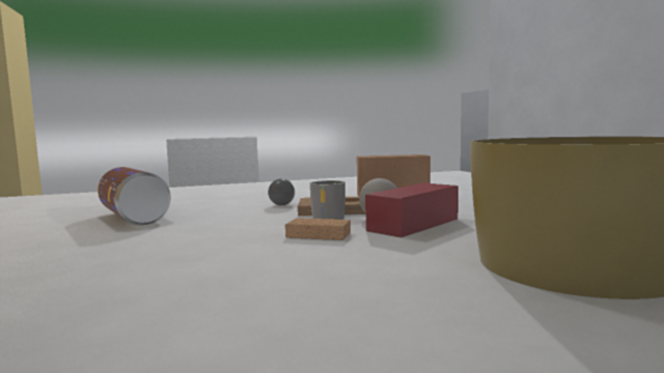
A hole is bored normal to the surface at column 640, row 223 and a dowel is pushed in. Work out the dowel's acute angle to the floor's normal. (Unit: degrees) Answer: 85
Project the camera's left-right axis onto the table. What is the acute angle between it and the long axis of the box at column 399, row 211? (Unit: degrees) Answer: 46
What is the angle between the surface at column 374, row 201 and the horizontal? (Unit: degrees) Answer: 89
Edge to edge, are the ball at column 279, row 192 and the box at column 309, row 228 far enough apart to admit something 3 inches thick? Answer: yes
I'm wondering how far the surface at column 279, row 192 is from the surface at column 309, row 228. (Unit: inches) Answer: 8
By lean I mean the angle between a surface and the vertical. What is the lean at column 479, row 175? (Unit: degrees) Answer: 3
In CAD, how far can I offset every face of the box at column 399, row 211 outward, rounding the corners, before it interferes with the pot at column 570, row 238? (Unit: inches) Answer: 3
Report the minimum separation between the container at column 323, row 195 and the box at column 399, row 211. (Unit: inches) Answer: 2
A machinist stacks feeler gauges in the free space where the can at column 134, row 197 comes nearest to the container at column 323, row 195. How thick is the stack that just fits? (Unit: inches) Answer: 7
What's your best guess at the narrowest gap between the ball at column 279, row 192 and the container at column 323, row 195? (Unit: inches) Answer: 3
